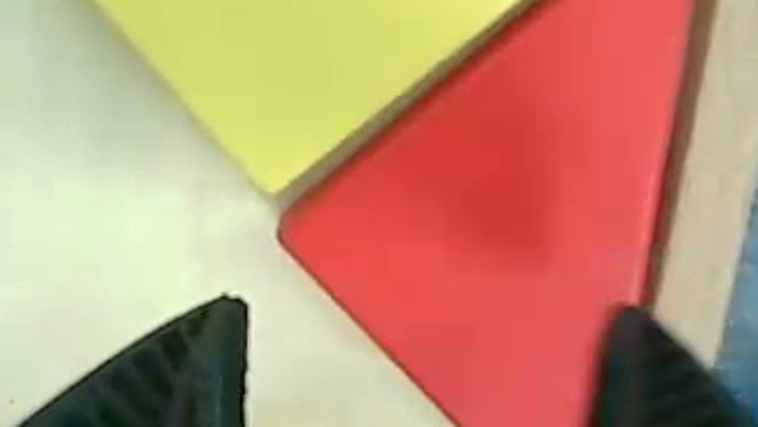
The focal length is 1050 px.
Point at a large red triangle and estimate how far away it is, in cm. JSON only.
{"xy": [483, 236], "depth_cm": 14.1}
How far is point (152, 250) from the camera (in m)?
0.152
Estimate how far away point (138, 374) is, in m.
0.108
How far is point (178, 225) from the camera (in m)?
0.151
